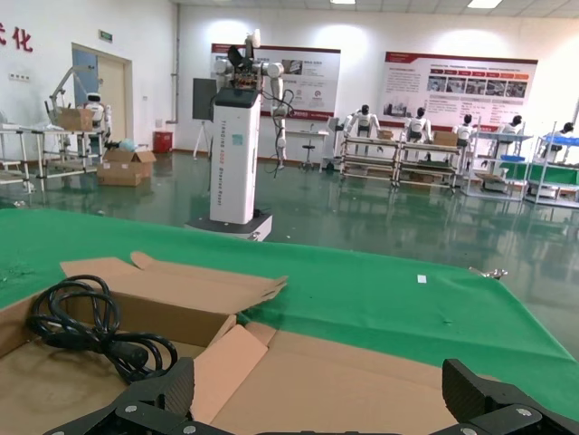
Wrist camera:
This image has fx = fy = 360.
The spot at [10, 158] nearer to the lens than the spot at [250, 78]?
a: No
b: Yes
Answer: a
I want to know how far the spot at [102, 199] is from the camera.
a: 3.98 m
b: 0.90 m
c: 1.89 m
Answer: a
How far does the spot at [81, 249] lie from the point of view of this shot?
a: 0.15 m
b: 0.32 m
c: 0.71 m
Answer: c
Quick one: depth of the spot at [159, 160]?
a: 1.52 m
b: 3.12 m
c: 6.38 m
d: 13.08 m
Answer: c
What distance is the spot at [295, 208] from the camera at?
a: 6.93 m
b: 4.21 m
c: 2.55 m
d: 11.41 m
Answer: b
